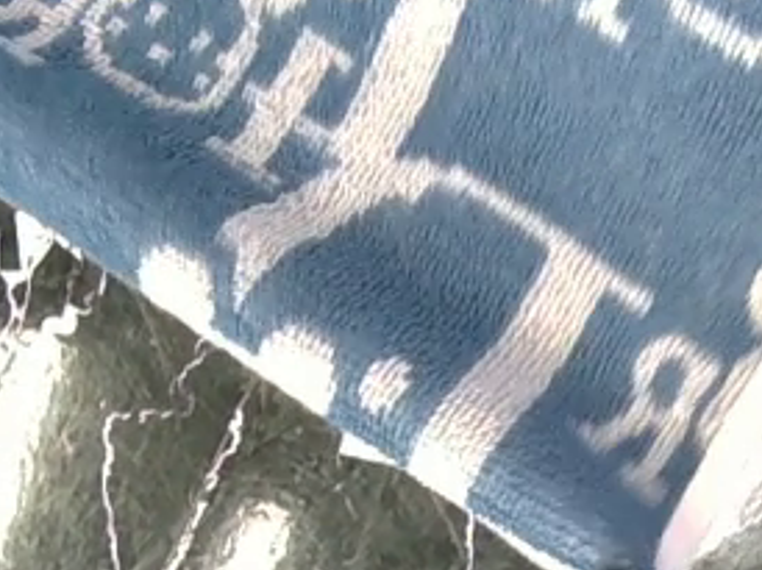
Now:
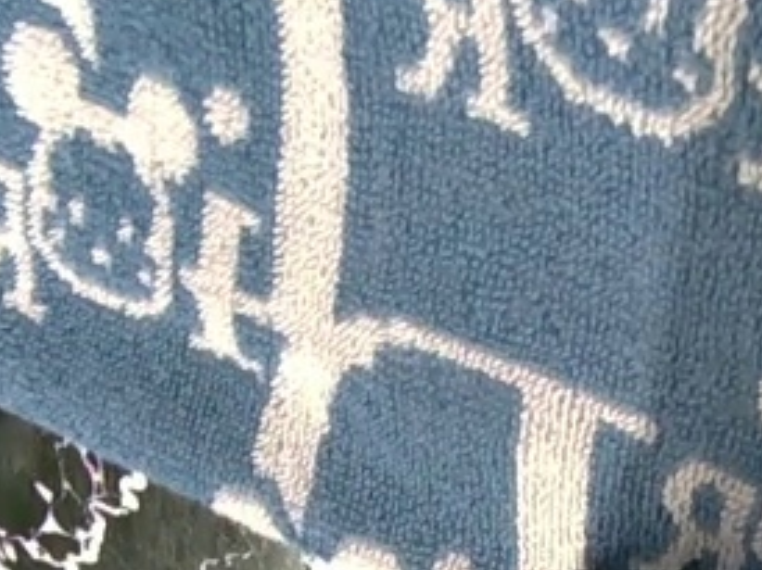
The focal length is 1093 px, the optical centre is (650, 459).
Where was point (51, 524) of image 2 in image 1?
out of view
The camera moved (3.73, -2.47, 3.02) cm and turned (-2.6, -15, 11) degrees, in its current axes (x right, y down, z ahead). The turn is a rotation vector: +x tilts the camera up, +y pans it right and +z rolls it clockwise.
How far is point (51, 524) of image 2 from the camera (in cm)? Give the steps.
Match in image 1: out of view, so can't triangulate
Estimated depth ≈ 23.1 cm
